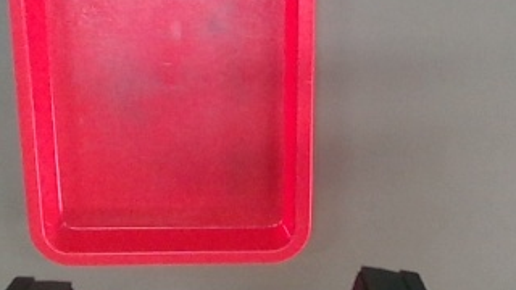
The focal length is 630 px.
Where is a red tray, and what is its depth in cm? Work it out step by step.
Location: (163, 13)
Endpoints: (16, 82), (312, 82)
Apparent size = 312 − 16 = 296 px
True size ≈ 26.4 cm
Depth = focal length × true size ÷ apparent size = 630 × 26.4 ÷ 296 = 56.2 cm
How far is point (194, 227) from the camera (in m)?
0.61
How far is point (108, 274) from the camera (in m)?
0.62
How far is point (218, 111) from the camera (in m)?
0.59
